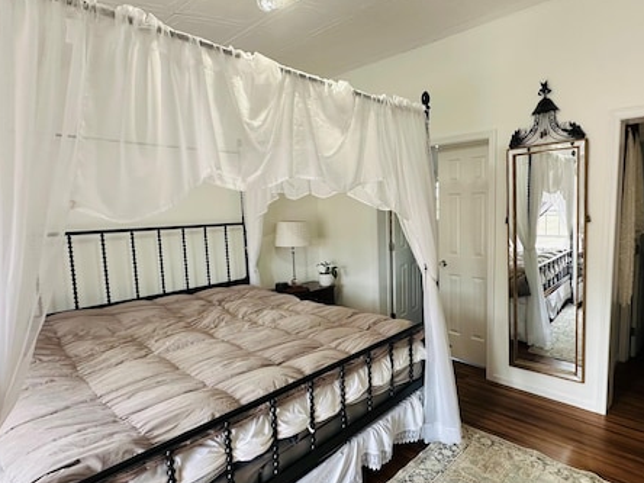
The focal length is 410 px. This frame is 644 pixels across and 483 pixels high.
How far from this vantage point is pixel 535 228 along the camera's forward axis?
288 cm

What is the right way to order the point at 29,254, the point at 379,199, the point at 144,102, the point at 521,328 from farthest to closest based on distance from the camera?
the point at 521,328 → the point at 379,199 → the point at 144,102 → the point at 29,254

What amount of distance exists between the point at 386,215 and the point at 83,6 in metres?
3.13

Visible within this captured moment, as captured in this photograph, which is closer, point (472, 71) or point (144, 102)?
point (144, 102)

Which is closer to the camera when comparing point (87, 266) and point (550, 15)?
point (550, 15)

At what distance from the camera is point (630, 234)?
2.88 metres

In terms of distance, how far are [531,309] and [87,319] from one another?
3207 millimetres

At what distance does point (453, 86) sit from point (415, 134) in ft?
4.09

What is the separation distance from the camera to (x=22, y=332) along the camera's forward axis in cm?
114

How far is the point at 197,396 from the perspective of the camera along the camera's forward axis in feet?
5.52

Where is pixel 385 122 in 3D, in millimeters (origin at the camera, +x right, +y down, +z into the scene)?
(347, -630, 2127)

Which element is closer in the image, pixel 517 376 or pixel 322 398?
pixel 322 398

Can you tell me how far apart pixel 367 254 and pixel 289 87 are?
2618mm

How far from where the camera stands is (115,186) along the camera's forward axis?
1.36 m

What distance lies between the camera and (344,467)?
76.7 inches

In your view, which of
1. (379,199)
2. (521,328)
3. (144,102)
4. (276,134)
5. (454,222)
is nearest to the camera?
(144,102)

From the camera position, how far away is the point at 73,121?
1.21 m

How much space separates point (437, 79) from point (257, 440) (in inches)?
117

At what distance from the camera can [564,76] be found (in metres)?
2.57

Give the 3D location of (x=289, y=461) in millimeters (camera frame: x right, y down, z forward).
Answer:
(-128, 951, 1768)

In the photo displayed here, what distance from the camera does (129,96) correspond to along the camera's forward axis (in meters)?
1.36

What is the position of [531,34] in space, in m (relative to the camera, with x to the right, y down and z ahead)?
(1.48, -1.46, 2.69)

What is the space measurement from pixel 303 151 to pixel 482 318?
251 centimetres
